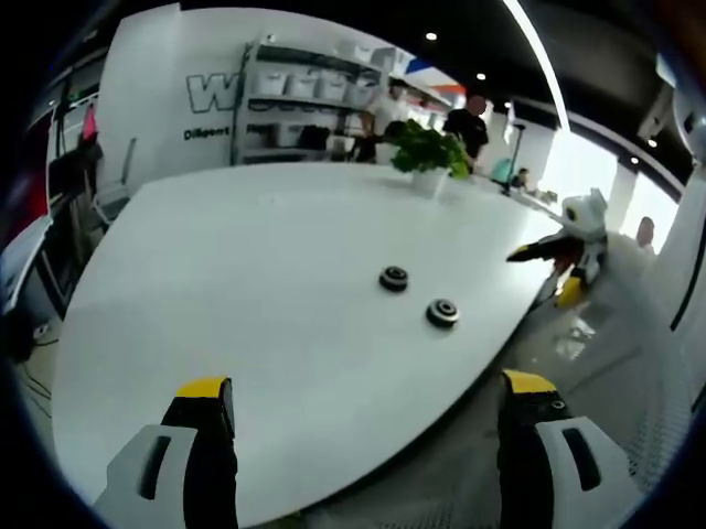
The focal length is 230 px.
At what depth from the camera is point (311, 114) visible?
2.276m

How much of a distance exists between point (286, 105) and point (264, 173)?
1.940 m

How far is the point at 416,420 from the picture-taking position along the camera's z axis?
175mm

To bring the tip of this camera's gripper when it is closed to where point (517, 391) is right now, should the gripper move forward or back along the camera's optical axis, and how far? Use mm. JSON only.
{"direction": "back", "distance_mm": 44}

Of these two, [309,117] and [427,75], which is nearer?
[309,117]

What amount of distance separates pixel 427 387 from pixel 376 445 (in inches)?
3.18

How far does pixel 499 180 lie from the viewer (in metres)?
1.754

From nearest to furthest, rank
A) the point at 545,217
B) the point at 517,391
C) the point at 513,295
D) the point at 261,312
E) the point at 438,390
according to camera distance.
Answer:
the point at 517,391
the point at 438,390
the point at 261,312
the point at 513,295
the point at 545,217

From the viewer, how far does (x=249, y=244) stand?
0.374 meters

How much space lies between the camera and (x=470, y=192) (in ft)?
4.091

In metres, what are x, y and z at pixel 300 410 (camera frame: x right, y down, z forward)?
(-0.051, 0.119, 0.169)

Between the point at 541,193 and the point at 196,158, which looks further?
the point at 541,193

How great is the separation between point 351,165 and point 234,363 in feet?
4.052

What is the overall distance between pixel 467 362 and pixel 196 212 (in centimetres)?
62.1

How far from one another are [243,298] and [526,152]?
5.646m

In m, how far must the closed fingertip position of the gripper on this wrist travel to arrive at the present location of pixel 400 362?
0.127

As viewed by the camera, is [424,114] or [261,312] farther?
[424,114]

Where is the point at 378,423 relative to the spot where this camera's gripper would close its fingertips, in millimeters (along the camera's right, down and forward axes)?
(12, 74, 54)

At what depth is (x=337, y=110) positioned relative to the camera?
2392 mm

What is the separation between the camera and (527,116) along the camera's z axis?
3.257 metres

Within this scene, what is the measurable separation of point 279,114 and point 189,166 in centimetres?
115.3

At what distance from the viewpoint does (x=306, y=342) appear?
23.2 centimetres

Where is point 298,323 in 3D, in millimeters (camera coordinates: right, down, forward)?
(-70, 60, 252)

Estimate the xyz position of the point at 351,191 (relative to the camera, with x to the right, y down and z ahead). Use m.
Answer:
(-0.030, -0.261, 0.746)

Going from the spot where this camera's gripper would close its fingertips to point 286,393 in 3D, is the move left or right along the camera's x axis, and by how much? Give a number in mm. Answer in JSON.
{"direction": "left", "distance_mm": 69}

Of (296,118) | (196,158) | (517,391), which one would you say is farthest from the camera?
(296,118)

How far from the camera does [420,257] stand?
43.1 centimetres
